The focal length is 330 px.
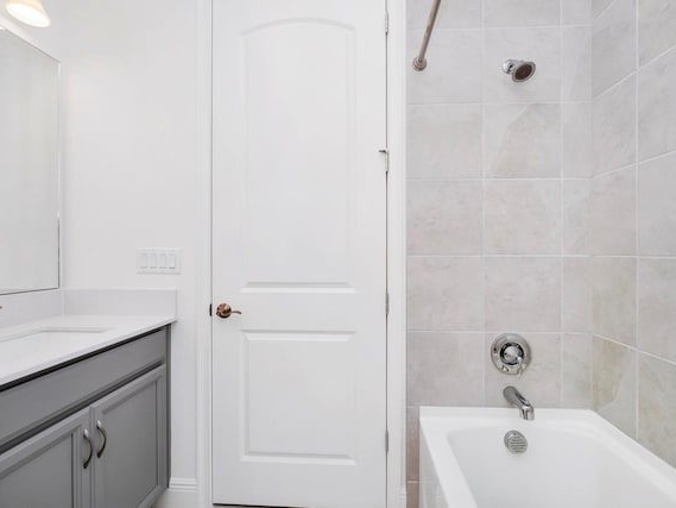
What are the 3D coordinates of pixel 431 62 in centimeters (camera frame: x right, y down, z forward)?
(38, -78, 132)

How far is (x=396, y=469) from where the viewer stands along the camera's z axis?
1.37 metres

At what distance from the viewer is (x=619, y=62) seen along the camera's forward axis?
1.12 metres

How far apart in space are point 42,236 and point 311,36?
1434 mm

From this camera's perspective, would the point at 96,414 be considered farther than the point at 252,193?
No

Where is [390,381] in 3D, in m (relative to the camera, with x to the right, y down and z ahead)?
(0.22, 0.54, 1.38)

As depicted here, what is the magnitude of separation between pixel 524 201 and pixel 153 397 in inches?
67.2

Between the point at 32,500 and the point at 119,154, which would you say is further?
the point at 119,154

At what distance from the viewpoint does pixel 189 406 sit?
4.83ft

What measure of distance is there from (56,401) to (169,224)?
0.76 metres

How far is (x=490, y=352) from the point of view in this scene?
1.31 metres

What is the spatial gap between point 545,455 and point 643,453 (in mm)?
293

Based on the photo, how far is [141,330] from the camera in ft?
4.13

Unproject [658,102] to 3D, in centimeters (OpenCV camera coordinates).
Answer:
(97, -46, 97)

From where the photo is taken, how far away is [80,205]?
4.95 feet

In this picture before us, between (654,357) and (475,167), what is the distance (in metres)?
0.85

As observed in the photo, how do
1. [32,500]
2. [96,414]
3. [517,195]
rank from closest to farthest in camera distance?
1. [32,500]
2. [96,414]
3. [517,195]

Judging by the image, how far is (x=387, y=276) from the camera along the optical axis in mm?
1391

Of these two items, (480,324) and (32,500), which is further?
(480,324)

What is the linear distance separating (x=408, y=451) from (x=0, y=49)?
2246 millimetres

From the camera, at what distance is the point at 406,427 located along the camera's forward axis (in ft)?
4.45

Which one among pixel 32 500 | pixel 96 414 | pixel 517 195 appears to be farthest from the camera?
pixel 517 195

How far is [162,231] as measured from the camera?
148 cm
